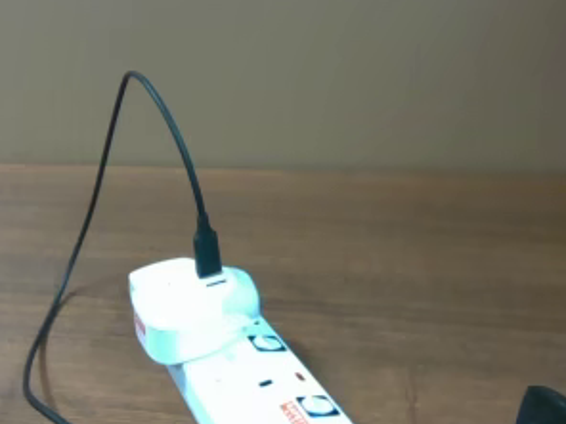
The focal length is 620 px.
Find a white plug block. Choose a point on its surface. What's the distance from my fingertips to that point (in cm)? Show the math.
Where the fingertips would meet: at (214, 414), depth ≈ 9.5 cm
White plug block: at (194, 312), depth ≈ 33.6 cm
Forward = object depth − fingertip depth = 33.6 − 9.5 = 24.1 cm
Right of the fingertips ≈ -1.2 cm
Down from the fingertips ≈ 3.3 cm
Distance = √(forward² + right² + down²) = √(24.1² + (-1.2)² + 3.3²) = 24.4 cm
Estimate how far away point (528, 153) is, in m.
0.62
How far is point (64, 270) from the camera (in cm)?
48.0
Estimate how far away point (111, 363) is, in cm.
38.2
